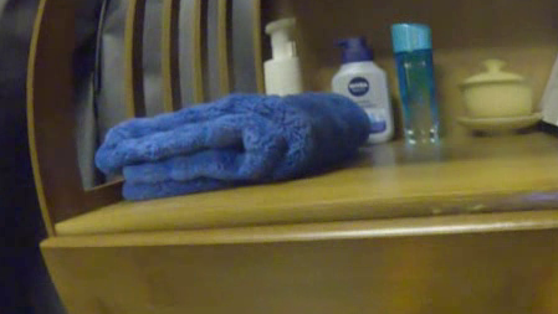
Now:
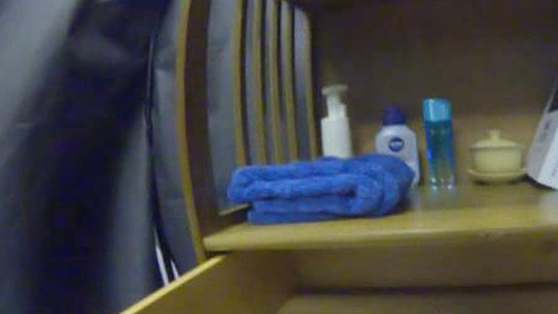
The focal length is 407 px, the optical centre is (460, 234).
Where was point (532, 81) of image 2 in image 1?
[547, 5]
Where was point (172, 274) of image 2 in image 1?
hidden
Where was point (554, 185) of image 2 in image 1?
out of view
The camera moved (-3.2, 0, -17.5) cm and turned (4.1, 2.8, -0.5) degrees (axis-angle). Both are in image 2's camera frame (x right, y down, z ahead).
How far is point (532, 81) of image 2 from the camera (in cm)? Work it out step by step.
Same point in image 1: (547, 5)
Lens distortion: too large to triangulate
Depth ≈ 61.4 cm
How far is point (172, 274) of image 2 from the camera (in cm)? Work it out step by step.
Same point in image 1: hidden, so can't triangulate
Depth ≈ 72.1 cm
